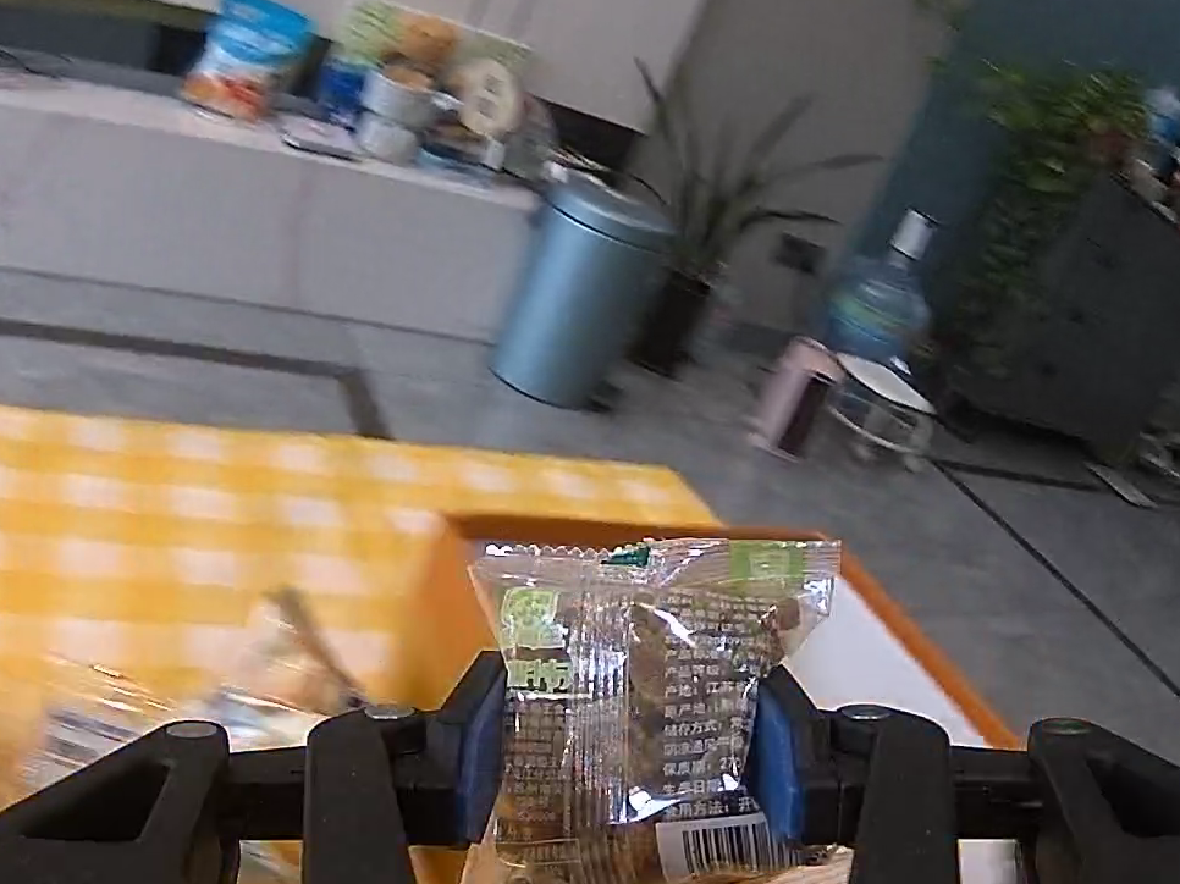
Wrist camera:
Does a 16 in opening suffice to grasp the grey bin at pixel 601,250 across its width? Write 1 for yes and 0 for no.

1

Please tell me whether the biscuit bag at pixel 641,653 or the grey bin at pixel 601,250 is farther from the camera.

the grey bin

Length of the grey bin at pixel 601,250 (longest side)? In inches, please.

15.7 in

